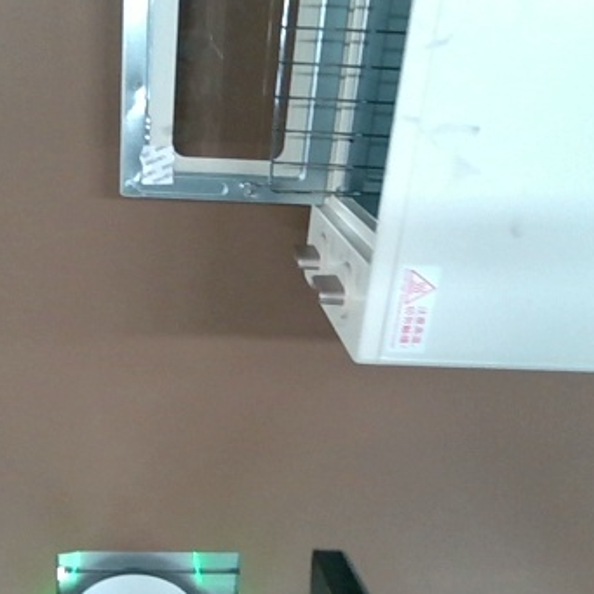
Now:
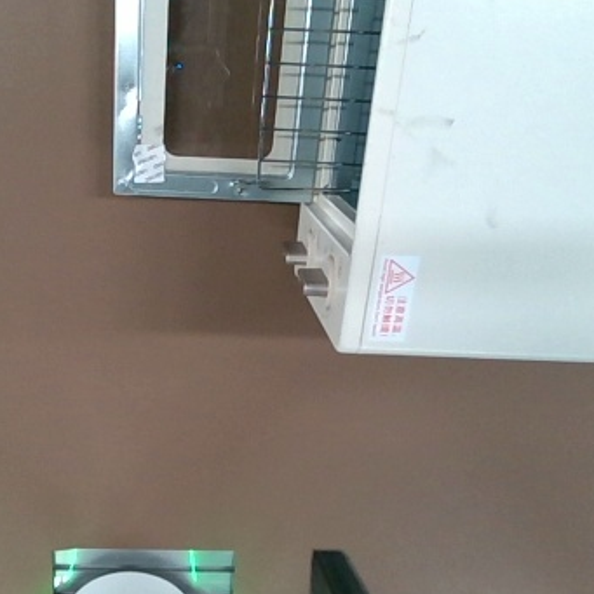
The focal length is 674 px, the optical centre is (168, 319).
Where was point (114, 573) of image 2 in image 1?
[118, 576]
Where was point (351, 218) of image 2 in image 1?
[368, 224]
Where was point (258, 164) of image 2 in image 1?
[270, 166]
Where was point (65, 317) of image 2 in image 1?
[69, 320]
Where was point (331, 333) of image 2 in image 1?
[348, 343]
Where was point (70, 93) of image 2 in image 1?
[75, 91]
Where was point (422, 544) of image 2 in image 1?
[427, 545]
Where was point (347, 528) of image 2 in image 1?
[351, 530]
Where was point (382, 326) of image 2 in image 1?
[401, 337]
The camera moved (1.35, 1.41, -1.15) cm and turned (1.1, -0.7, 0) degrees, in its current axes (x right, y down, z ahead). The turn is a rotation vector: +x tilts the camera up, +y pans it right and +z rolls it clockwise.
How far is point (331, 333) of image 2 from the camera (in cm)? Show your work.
Same point in image 1: (348, 343)
Lens distortion: small
Corrected for the turn = (348, 343) rotated by (-1.1, 0.7, 0) degrees = (357, 356)
Shift in x = 357 - 331 = 26 px
Pixels from centre = 357 - 168 = 189 px
Depth = (focal length · move right - pixels from centre · move ahead) / shift = (674 · 1.35 - 189 · (-1.15)) / 26 = (909.9 - (-217.35)) / 26 = 1127.25 / 26 = 43.4 cm
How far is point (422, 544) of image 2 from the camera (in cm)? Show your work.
Same point in image 1: (427, 545)
Lens distortion: small
Corrected for the turn = (427, 545) rotated by (-1.1, 0.7, 0) degrees = (438, 561)
Shift in y = 561 - 544 = 17 px
Pixels from centre = 561 - 319 = 242 px
Depth = (focal length · move down - pixels from centre · move ahead) / shift = (674 · 1.41 - 242 · (-1.15)) / 17 = (950.34 - (-278.3)) / 17 = 1228.64 / 17 = 72.3 cm
